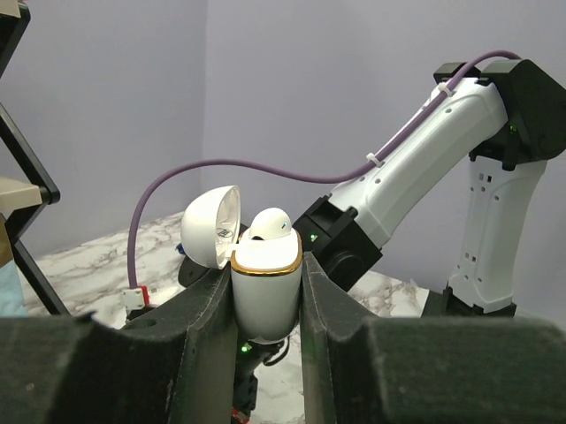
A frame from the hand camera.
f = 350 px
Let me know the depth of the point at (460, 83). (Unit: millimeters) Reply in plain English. The point at (460, 83) is at a depth of 333 mm.
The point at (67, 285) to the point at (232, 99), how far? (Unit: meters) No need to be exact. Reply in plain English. Straight-line distance, the point at (67, 285) to the point at (232, 99): 0.61 m.
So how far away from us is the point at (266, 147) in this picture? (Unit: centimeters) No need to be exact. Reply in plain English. The estimated depth of the point at (266, 147) from the camera is 93 cm.
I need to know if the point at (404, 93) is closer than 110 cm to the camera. Yes.
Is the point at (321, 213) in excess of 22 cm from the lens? Yes.
